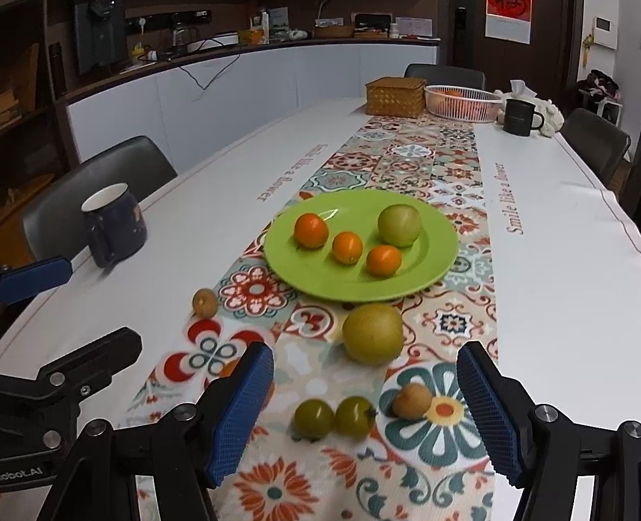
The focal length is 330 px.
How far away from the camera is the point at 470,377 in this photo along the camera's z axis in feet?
0.32

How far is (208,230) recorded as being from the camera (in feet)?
1.49

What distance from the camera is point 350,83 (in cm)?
188.2

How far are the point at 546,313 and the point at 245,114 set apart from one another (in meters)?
1.63

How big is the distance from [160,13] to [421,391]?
1984 mm

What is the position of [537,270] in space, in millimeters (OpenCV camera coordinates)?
(249, 13, 327)

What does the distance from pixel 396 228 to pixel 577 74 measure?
2.28 metres

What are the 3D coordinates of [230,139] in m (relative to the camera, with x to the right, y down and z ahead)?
(-0.450, -0.579, 1.505)

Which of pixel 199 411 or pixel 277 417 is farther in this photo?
pixel 277 417

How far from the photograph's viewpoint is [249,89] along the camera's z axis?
5.034ft

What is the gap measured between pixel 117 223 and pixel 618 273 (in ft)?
2.18

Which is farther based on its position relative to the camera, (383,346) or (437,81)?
(437,81)

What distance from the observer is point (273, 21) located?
2007 mm

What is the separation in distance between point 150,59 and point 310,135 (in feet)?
3.41

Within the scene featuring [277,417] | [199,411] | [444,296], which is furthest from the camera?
[444,296]

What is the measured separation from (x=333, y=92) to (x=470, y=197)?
178.3cm

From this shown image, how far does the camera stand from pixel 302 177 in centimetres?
57.2

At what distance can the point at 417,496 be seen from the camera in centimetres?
16.9

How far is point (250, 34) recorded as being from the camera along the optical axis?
1.58 metres

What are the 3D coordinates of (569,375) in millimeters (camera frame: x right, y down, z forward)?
(212, 103, 217)

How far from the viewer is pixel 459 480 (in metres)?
0.17

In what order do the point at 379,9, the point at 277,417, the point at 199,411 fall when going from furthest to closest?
the point at 379,9 > the point at 277,417 > the point at 199,411

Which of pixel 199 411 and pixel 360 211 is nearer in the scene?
pixel 199 411
